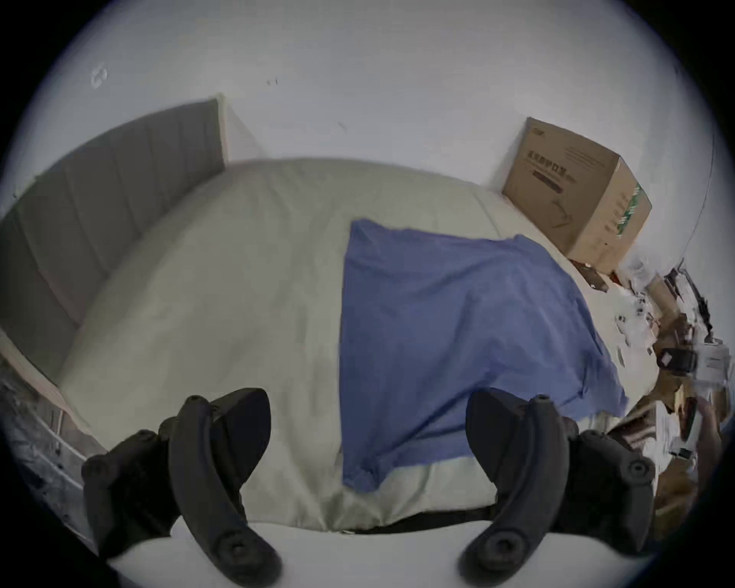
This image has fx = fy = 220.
front-most of the surface at column 514, row 154, the surface at column 456, row 331 ... surface at column 456, row 331
front-most of the surface at column 515, row 385, the surface at column 510, row 332 ... surface at column 515, row 385
front-most of the surface at column 342, row 461, the surface at column 397, row 323 ... surface at column 342, row 461
the surface at column 362, row 458 z distance from camera (inches) ... 7.5
straight-line distance the surface at column 514, row 154 to the surface at column 456, row 331 (inches) ... 47.0
spatial distance the surface at column 510, row 332 to the surface at column 397, row 323 (inches) ... 8.0
